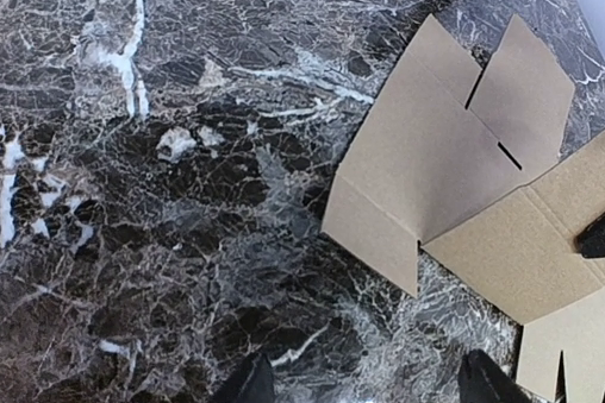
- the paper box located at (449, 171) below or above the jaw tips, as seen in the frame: Above.
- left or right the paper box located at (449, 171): Right.
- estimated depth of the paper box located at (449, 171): 9.4 inches.
